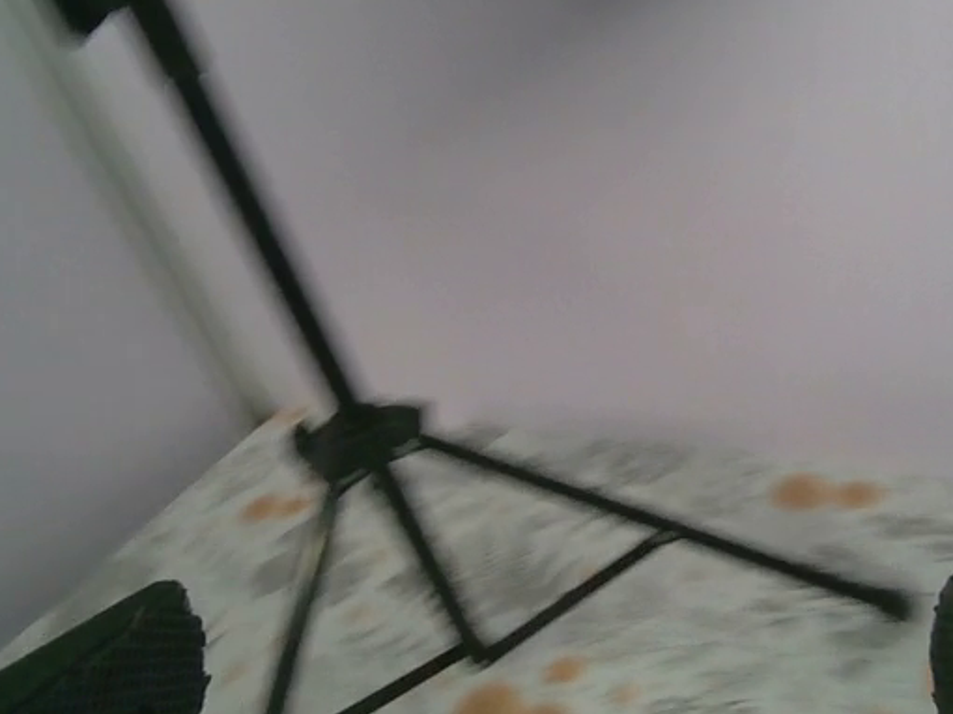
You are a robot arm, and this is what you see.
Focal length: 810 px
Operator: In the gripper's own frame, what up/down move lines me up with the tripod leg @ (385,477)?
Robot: down 17.3cm
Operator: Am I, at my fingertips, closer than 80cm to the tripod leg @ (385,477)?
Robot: yes
